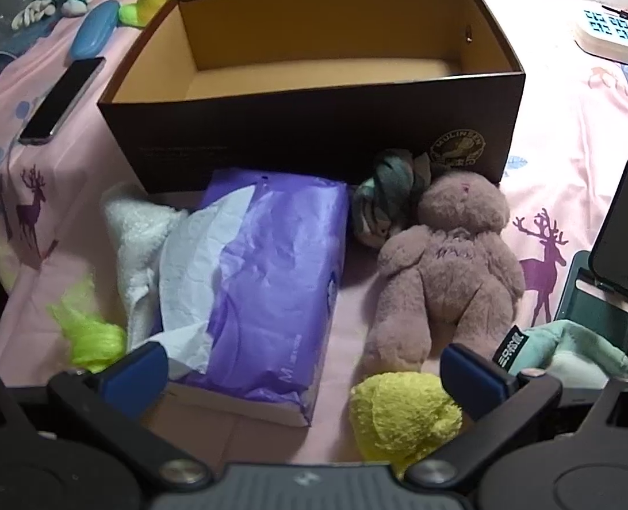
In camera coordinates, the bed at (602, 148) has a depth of 34.4cm.
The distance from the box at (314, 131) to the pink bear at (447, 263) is 12.8cm.
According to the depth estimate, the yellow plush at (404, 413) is 20.2cm from the camera.
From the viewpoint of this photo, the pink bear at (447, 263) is 25.8cm away.
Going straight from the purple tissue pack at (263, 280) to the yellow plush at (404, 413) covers 10.4cm.
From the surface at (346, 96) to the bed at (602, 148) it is 27.6cm.
